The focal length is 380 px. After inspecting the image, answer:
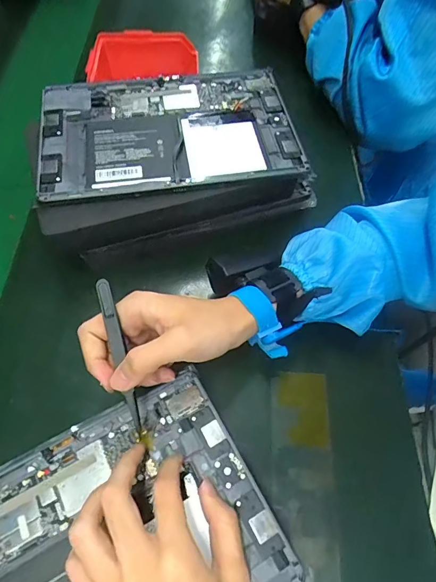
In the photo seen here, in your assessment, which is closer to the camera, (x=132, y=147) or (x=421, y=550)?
(x=421, y=550)

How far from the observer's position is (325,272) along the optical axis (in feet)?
1.06

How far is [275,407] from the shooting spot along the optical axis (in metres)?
0.34

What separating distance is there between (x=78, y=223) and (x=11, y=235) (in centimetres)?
15.3

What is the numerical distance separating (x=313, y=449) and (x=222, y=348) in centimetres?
12.8

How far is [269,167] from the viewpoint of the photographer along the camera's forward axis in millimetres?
375

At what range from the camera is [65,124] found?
0.40 metres

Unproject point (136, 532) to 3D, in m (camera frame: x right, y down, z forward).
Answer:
(-0.047, 0.138, 0.217)

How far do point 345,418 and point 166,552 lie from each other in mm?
191

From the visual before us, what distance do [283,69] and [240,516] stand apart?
0.62m

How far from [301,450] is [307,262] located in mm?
160

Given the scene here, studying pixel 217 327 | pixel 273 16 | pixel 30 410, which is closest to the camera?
pixel 217 327

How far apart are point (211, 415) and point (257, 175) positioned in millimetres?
220

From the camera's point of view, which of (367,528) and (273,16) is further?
(273,16)

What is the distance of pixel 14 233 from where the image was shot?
0.44 m

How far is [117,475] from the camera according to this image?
0.24m

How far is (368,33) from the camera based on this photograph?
1.542 ft

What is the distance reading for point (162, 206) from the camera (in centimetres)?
35.3

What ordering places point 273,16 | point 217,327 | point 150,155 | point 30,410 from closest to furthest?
point 217,327 < point 30,410 < point 150,155 < point 273,16

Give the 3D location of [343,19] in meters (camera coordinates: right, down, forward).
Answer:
(0.162, -0.350, 0.491)

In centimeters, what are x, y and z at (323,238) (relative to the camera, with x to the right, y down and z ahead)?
(9.1, -4.6, 32.7)

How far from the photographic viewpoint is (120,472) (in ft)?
0.80

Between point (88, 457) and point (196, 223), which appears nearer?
point (88, 457)
